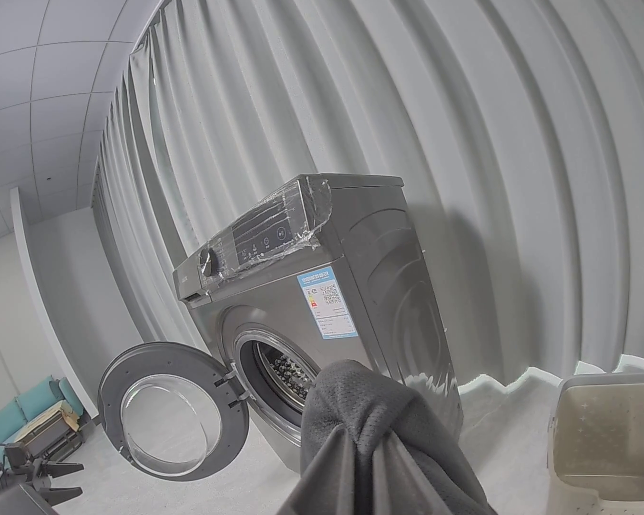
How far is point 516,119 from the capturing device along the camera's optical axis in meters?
0.553

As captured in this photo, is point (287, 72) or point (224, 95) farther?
point (224, 95)

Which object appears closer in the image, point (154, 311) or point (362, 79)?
point (362, 79)

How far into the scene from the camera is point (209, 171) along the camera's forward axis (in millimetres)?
1338

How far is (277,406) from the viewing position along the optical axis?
65.1 centimetres

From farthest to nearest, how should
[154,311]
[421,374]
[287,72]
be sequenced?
[154,311] → [287,72] → [421,374]

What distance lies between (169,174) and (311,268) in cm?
167.0

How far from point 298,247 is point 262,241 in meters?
0.080

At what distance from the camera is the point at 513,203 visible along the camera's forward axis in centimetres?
66.5

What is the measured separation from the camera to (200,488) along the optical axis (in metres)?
0.779

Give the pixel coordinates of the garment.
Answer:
(434,463)

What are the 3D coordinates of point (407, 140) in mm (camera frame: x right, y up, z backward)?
(279, 405, -781)

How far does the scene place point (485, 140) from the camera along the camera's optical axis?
25.88 inches

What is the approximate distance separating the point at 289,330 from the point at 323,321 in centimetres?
10.1

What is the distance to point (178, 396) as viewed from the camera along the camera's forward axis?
1.958 feet

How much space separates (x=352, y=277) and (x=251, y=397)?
22.64 inches

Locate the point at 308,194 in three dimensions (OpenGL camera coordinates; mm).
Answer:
(-19, 87, -341)

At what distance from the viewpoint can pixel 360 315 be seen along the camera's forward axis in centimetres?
35.6
